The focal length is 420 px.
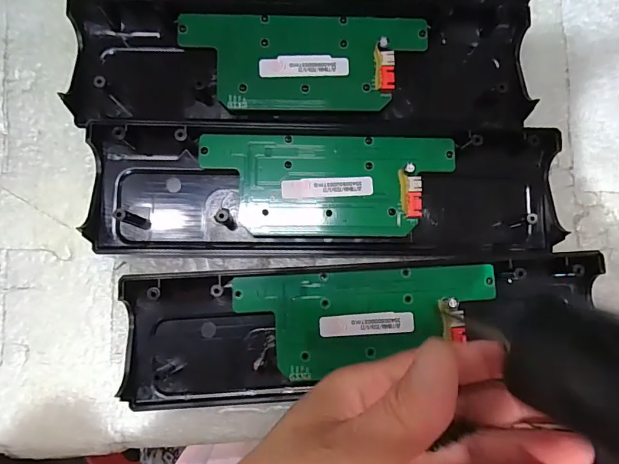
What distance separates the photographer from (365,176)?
0.23 metres

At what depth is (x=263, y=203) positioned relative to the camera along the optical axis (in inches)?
8.75

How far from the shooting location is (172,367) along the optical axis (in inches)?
8.58

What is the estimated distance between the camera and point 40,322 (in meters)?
0.22

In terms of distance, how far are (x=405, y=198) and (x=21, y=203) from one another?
0.21 meters

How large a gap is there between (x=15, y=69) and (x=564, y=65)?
0.32m

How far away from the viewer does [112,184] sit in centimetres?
22.4

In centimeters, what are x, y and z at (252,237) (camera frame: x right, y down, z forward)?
(-3.1, 0.3, 22.7)

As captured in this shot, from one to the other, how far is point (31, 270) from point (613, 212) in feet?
1.07

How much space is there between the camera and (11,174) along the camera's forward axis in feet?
0.76

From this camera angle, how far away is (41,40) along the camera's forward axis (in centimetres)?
24.0

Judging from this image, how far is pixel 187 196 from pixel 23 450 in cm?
15.5

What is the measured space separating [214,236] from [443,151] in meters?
0.13

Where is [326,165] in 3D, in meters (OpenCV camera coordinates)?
(0.009, -0.036, 0.226)

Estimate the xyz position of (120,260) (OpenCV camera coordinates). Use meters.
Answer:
(-0.104, 0.016, 0.229)

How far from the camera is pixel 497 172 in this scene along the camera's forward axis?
0.764ft

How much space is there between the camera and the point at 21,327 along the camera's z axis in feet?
0.73

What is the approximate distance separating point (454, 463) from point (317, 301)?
9.4 centimetres
